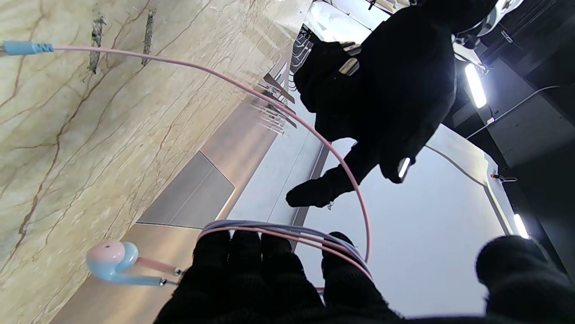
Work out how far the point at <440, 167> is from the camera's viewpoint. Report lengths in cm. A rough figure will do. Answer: Around 108 centimetres.
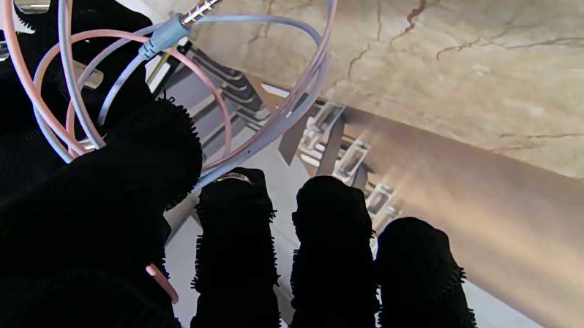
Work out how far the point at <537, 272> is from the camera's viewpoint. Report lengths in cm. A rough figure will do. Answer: Around 42 centimetres.
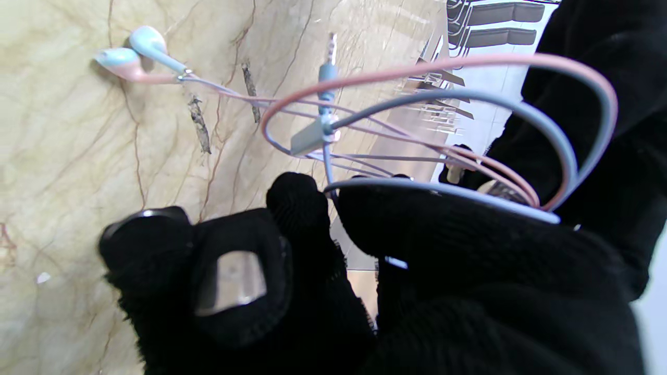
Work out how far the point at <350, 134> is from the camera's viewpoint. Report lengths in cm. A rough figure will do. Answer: Around 46 centimetres.
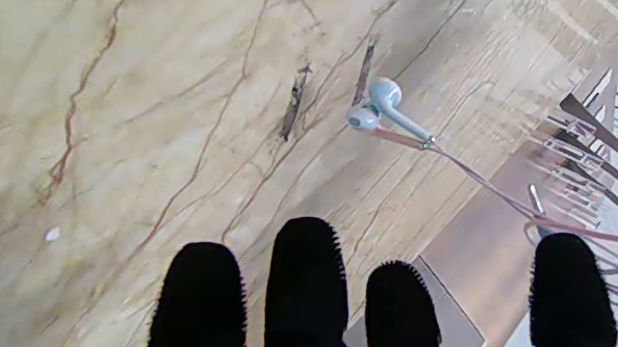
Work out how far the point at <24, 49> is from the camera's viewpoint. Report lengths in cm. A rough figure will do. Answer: Around 17 centimetres.
